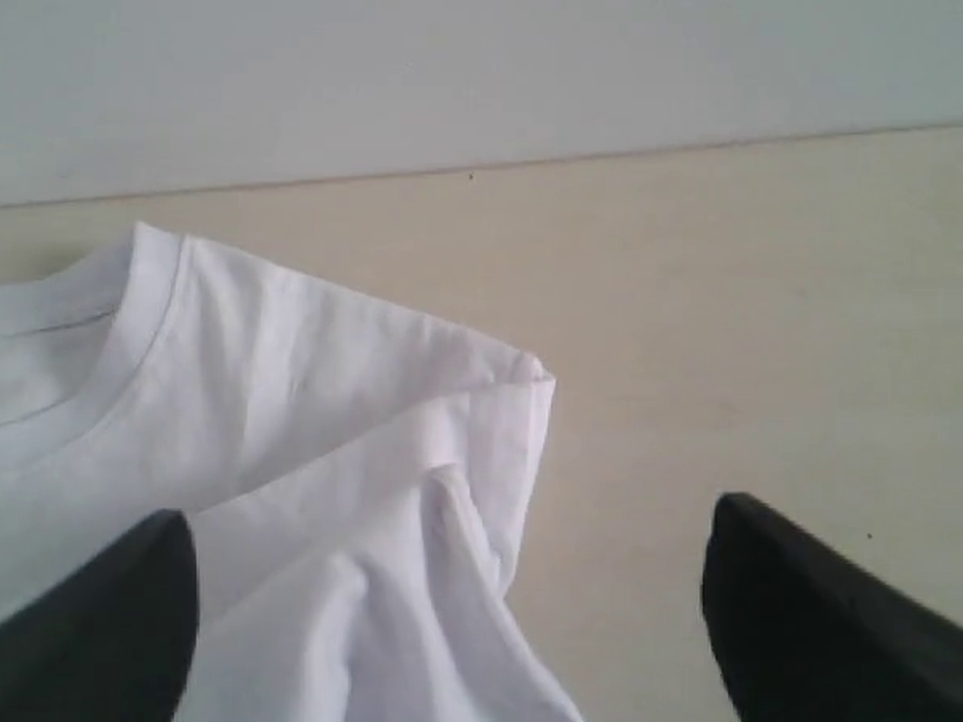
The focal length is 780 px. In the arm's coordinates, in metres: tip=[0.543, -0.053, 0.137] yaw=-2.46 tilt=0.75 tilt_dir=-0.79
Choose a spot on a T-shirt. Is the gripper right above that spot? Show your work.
T-shirt: at (344, 440)
Spot straight below the gripper: (479, 616)
Offset right in the image ≈ -0.048 m
Offset up in the image ≈ 0.060 m
Image right, in the arm's axes = (cos(yaw), sin(yaw)) = (cos(-2.46), sin(-2.46)) = (-0.777, -0.630)
Image up, in the arm's axes = (-sin(yaw), cos(yaw)) = (0.630, -0.777)
Move = offset right × image right + offset up × image up = -0.048 × (-0.777, -0.630) + 0.060 × (0.630, -0.777) = (0.075, -0.016) m
New position = tip + move = (0.543, -0.053) + (0.075, -0.016) = (0.618, -0.069) m
Distance to move = √(0.075² + (-0.016)²) = 0.077 m
Lined up (within 0.02 m)? 0.077 ≥ 0.02, so no
